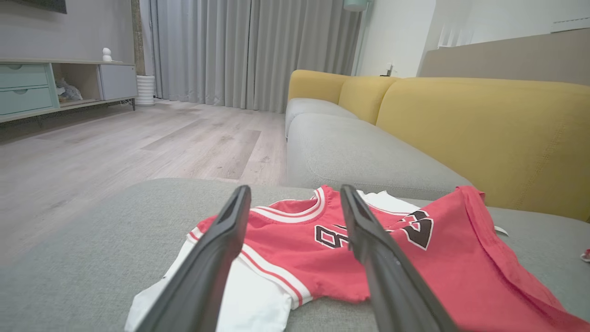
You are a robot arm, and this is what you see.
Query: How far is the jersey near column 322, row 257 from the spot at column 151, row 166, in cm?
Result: 133.4 centimetres.
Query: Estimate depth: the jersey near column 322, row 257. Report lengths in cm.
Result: 23.6 centimetres.
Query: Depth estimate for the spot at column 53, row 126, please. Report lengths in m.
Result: 1.666 metres.
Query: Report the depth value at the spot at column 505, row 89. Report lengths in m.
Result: 0.696 metres.
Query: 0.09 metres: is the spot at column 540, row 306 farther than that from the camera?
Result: Yep.
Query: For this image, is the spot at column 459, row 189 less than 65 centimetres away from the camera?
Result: Yep.
